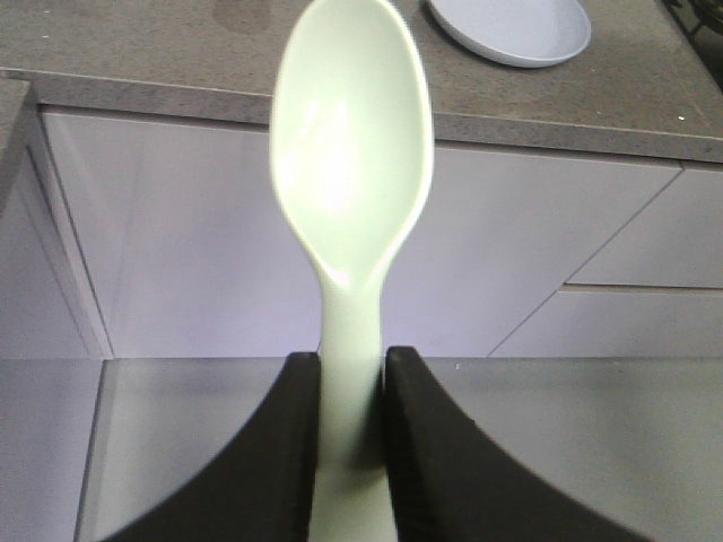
Measured from the camera, the pale mint spoon at pixel (351, 147) is 13 cm away.
The direct distance between the pale mint spoon at pixel (351, 147) and the plate at pixel (512, 27) works out to 68 cm.
From the lens, the plate at pixel (512, 27) is about 73 cm away.
From where the picture was taken, pixel (226, 420) is about 122 cm away.
Seen from the camera, pixel (645, 316) lies at a depth of 117 cm.
